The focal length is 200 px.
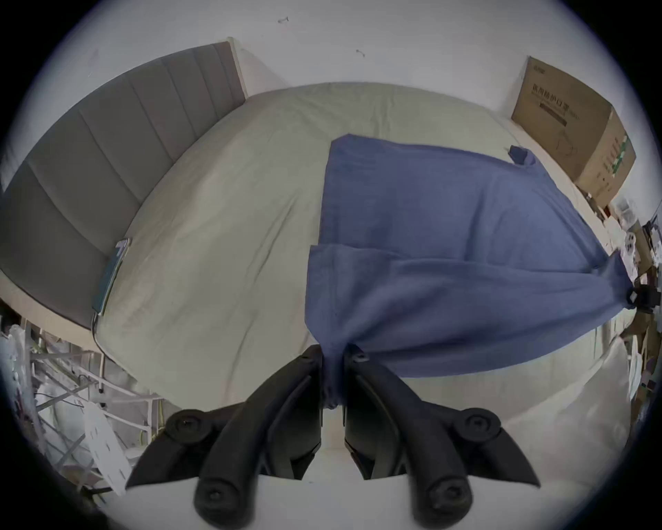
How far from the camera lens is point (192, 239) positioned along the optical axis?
231 mm

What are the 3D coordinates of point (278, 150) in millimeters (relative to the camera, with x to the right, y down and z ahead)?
(-100, -216, 320)

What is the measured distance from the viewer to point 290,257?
0.20 meters

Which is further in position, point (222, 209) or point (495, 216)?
point (222, 209)

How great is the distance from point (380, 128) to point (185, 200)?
1.364ft

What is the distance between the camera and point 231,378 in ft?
0.48

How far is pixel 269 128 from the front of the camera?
0.39 m

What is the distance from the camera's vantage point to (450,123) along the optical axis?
0.38 m

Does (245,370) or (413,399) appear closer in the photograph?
(413,399)

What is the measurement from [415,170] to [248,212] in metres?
0.25

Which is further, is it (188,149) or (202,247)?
(188,149)

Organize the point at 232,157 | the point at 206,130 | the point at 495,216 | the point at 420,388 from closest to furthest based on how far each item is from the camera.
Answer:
1. the point at 420,388
2. the point at 495,216
3. the point at 232,157
4. the point at 206,130

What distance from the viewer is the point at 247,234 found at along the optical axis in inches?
8.84

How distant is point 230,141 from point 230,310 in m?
0.43

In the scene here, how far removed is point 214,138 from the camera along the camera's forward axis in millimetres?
423

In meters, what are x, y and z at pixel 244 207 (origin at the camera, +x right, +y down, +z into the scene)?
(-0.121, -0.081, 0.249)

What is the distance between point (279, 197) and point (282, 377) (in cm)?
23.2

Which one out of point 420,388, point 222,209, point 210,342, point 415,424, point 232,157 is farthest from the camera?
point 232,157

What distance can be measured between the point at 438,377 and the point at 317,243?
0.589 feet

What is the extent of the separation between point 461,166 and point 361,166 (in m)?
0.18

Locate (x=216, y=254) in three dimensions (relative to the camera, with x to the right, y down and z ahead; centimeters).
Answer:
(-14.1, -1.4, 21.4)

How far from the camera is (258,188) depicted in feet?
0.88

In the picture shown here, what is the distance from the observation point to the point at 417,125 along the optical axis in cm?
36.0
